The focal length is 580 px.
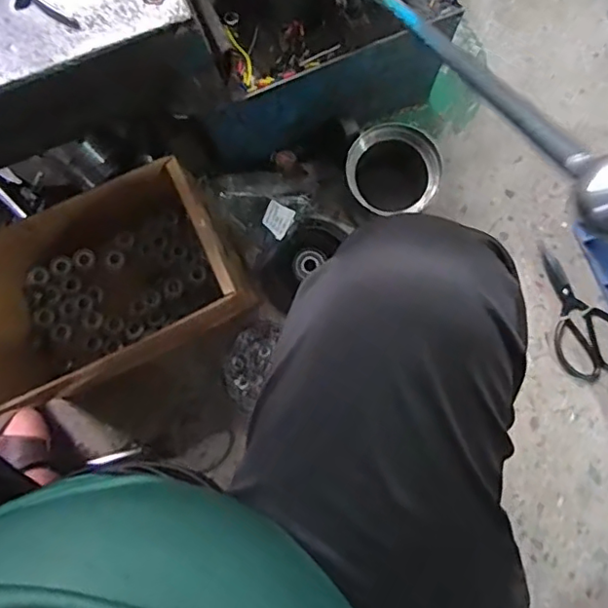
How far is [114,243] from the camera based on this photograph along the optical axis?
0.859 m

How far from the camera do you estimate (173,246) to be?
83.8 cm

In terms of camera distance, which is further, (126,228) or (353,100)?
(126,228)

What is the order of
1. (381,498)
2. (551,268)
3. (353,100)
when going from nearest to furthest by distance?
(381,498) < (353,100) < (551,268)

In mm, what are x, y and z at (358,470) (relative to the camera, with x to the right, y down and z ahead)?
(34, 95, 365)

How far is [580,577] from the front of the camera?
0.843 metres

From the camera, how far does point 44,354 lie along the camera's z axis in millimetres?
837

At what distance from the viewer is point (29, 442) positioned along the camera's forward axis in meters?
0.821

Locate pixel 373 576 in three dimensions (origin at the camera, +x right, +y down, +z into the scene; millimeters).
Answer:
(45, 163, 392)

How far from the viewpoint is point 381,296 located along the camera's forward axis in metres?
0.345

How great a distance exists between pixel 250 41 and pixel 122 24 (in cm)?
21.1

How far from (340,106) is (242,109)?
18.0 centimetres

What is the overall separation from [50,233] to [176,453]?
0.356m

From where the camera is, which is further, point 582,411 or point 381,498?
point 582,411

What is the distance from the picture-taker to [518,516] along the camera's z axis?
851mm

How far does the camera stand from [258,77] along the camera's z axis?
1.999 feet

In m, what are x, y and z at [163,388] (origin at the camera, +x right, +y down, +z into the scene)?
(-0.194, 0.109, 0.856)

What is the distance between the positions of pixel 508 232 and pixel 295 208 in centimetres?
32.5

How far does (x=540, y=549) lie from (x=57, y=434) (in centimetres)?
67.5

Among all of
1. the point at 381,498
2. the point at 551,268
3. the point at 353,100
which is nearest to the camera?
the point at 381,498

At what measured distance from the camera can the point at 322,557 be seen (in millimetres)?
404

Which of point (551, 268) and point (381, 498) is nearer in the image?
point (381, 498)

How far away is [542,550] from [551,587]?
0.046 m
